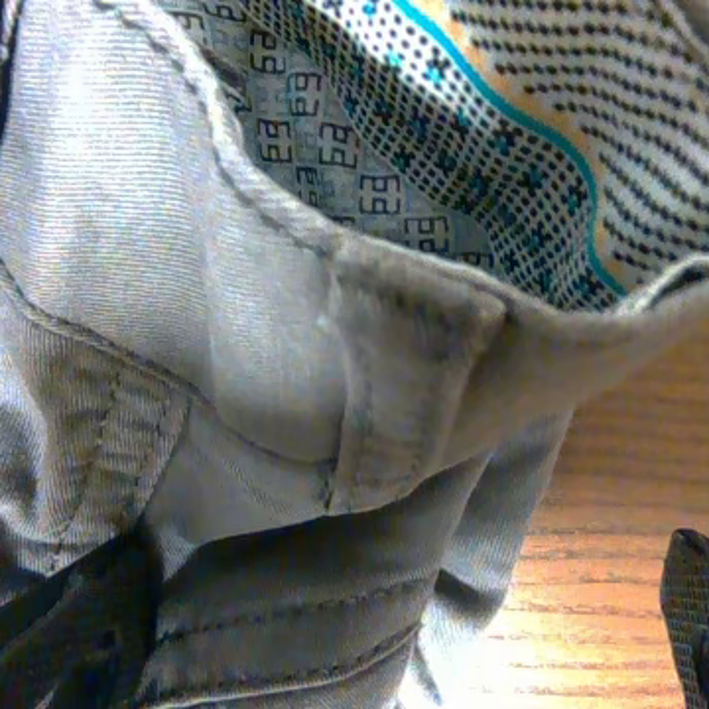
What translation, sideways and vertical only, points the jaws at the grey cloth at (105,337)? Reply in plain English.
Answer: Just 4.8cm to the left and 3.0cm up.
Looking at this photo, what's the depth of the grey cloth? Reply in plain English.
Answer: 10.4cm from the camera.
